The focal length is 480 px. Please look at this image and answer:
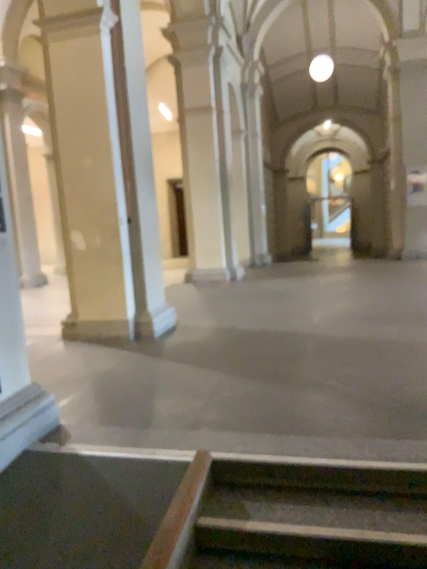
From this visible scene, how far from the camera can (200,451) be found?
7.77 ft

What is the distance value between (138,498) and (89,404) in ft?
3.88

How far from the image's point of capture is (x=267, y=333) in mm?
4746

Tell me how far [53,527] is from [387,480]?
151 centimetres

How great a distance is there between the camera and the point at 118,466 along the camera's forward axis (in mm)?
2363

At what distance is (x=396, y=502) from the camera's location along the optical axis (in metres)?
2.15

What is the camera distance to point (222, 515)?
2.12 meters

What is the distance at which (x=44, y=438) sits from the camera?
2699 mm

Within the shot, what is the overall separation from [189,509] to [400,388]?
169cm

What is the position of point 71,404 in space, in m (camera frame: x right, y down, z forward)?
(-0.94, 0.84, 3.19)

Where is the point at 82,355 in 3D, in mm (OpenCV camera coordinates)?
(-1189, 707, 4379)

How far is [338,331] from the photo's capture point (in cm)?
461

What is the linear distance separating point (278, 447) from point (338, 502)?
391mm

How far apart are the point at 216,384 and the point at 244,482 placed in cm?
112

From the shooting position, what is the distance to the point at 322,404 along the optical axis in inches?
115

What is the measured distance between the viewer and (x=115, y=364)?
4066 millimetres

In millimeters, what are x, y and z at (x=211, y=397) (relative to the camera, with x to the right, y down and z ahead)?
(-8, 790, 3168)
